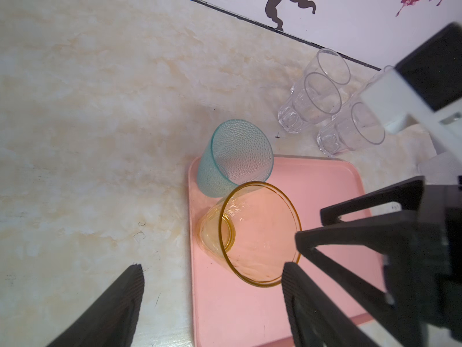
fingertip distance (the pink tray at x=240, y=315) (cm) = 23.7
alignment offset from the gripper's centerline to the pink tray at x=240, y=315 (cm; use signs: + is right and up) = (4.3, -21.3)
